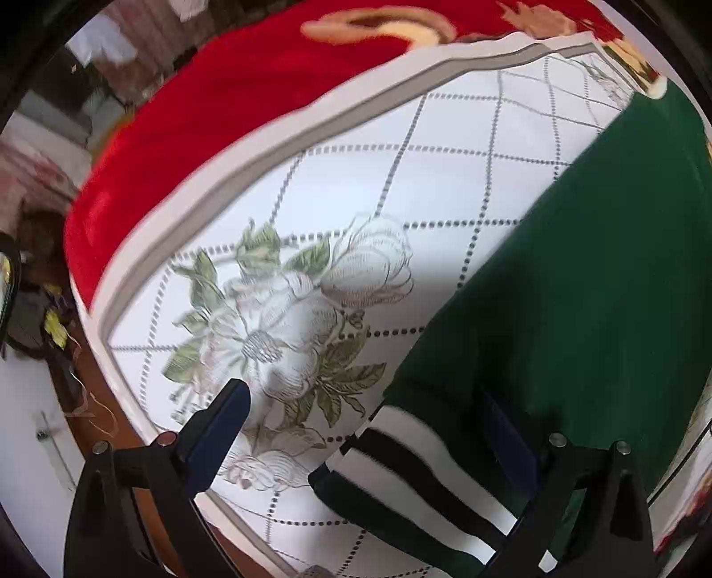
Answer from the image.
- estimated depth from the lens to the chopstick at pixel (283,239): Can't see any chopstick
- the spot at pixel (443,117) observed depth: 147 millimetres
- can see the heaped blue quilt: No
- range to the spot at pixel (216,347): 138 millimetres
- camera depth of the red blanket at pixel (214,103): 149 millimetres
